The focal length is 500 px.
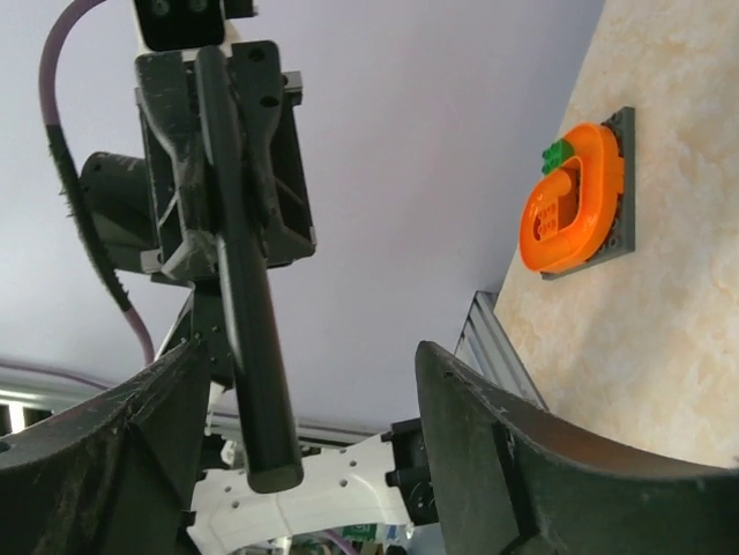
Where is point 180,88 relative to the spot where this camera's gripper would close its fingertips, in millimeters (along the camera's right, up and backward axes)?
(-62, 101, -57)

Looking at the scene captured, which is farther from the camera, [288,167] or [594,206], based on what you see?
[594,206]

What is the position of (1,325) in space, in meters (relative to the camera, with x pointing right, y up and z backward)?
(-0.554, -0.072, -0.699)

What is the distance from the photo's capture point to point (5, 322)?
69.6 cm

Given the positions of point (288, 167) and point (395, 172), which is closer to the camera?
point (288, 167)

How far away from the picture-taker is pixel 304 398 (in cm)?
79.4

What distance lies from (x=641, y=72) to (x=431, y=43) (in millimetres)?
225

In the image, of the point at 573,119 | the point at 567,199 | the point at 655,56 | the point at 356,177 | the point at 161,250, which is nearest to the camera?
the point at 161,250

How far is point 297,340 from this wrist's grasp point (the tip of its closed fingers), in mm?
606

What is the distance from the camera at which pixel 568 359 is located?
0.485 meters

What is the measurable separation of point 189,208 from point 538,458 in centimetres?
11.1

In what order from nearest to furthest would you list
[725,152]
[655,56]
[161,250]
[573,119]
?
1. [161,250]
2. [725,152]
3. [655,56]
4. [573,119]

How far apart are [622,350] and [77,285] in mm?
673

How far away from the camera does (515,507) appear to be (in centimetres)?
7.5

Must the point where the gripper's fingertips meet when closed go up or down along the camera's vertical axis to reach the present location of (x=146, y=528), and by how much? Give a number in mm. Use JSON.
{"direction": "down", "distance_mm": 26}

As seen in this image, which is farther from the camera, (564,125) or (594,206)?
(564,125)

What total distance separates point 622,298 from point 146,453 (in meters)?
0.416

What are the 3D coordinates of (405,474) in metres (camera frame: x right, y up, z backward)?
(0.030, -0.164, -0.418)

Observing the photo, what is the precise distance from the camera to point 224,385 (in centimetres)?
35.7

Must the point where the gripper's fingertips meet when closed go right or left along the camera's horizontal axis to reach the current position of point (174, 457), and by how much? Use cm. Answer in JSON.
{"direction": "left", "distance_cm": 2.5}

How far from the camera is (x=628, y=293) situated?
419 mm

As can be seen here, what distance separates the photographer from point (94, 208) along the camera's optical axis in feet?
0.919

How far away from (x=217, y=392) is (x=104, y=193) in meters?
0.163

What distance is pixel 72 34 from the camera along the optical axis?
532 mm

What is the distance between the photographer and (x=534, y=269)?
1.697ft

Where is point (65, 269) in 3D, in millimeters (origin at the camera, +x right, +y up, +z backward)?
(-429, 11, -664)

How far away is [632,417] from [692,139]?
0.208 m
